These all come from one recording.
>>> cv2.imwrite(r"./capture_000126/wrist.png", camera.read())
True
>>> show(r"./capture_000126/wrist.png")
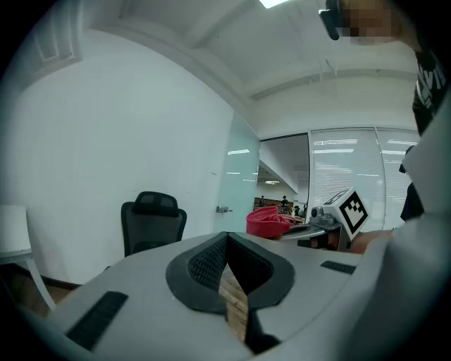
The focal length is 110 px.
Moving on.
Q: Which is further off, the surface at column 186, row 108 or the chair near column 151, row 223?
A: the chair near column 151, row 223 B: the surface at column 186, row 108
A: B
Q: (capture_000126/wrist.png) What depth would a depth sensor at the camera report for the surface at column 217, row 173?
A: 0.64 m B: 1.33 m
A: B
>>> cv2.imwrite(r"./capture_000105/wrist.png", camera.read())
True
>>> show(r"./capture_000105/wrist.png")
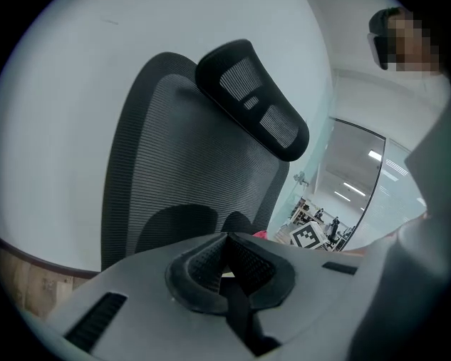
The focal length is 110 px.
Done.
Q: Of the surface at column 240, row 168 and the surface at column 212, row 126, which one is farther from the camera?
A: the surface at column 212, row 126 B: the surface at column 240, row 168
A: B
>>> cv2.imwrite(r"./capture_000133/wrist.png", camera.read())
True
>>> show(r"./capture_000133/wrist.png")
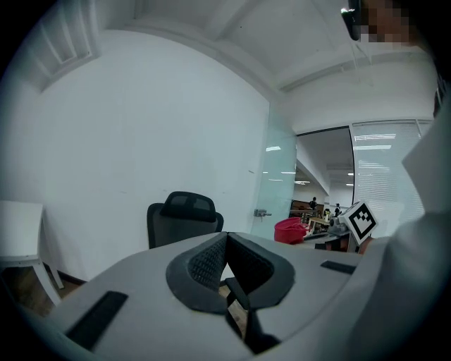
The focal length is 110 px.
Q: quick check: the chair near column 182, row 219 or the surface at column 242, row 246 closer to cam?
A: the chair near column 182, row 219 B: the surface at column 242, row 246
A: B
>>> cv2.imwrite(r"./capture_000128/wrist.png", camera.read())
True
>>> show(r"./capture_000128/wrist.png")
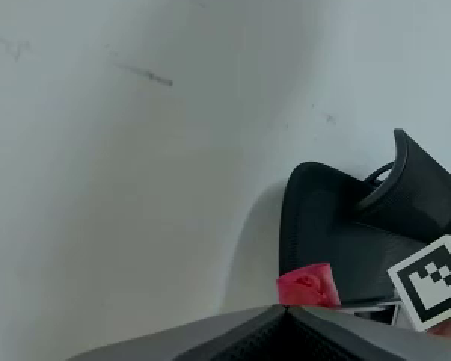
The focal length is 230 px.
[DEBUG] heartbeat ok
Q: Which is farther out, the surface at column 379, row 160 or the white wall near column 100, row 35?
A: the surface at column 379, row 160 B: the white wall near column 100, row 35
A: A
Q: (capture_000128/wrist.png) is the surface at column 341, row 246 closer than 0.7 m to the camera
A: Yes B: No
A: A
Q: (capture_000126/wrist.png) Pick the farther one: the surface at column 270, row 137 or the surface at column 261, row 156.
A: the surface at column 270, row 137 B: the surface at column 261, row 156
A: B
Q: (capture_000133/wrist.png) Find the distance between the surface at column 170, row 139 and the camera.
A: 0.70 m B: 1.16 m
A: A
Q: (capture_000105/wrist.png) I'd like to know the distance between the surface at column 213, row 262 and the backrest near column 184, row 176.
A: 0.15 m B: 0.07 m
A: A
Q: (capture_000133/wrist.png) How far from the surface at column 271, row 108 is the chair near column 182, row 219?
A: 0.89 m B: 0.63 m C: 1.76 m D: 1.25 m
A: C
